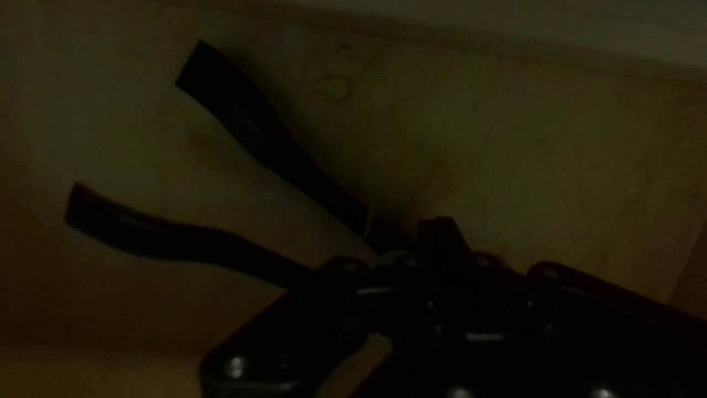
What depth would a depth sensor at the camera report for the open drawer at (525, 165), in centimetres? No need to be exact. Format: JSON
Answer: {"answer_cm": 18}
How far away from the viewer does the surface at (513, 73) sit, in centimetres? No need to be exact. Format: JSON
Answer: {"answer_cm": 17}
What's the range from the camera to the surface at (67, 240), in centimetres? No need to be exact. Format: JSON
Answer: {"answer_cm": 18}
